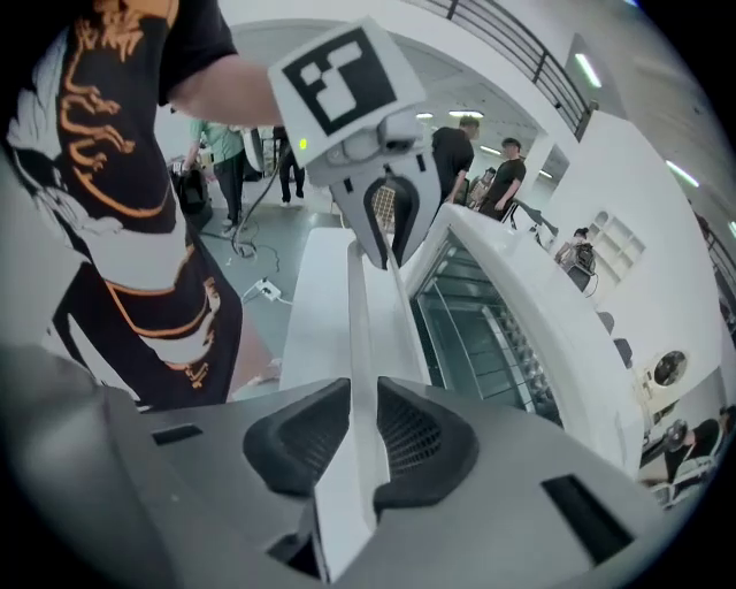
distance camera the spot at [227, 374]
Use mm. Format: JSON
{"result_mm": 220}
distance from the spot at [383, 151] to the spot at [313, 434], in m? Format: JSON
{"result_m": 0.188}
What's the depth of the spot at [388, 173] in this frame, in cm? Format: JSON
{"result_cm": 13.4}
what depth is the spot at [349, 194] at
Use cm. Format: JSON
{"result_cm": 14.0}
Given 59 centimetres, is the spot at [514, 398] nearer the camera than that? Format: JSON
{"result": true}
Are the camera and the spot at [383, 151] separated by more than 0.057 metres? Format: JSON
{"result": true}
